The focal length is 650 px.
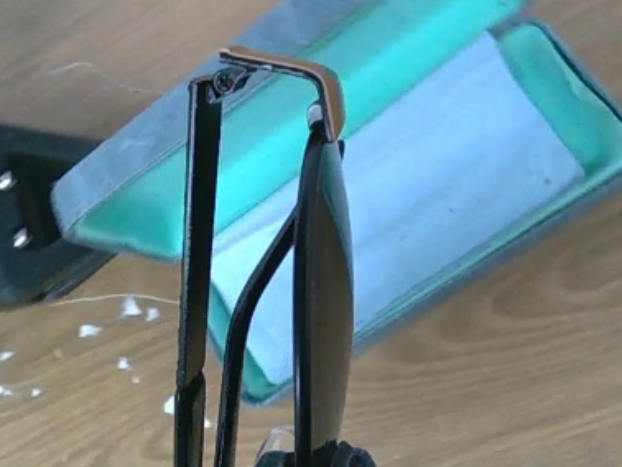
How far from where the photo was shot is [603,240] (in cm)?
21.3

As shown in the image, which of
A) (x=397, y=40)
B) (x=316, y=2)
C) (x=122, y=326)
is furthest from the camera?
(x=122, y=326)

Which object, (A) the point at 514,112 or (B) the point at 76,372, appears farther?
(B) the point at 76,372

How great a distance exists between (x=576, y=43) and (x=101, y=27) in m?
0.220

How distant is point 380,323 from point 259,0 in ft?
0.506

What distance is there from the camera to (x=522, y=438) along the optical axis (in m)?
0.208

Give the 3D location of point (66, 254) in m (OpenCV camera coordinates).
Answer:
(-0.088, 0.008, 0.230)

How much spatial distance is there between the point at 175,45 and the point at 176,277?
0.357 ft

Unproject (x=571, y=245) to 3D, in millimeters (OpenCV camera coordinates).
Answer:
(88, 4, 216)

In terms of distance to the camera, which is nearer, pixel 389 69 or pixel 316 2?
pixel 316 2

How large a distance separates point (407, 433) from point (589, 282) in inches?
3.17

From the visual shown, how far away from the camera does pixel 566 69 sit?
224mm

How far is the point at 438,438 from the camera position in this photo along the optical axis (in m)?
0.218

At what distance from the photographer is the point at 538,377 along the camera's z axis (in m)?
0.211

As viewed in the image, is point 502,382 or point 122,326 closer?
point 502,382

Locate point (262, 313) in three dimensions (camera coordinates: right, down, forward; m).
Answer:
(-0.019, 0.031, 0.250)

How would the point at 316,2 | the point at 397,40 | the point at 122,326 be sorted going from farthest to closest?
the point at 122,326, the point at 397,40, the point at 316,2

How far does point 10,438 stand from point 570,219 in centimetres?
25.6

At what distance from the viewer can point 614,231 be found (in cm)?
21.2

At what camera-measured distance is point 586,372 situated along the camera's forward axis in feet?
0.674

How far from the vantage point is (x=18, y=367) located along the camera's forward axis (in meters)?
0.296

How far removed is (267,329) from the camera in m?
0.247
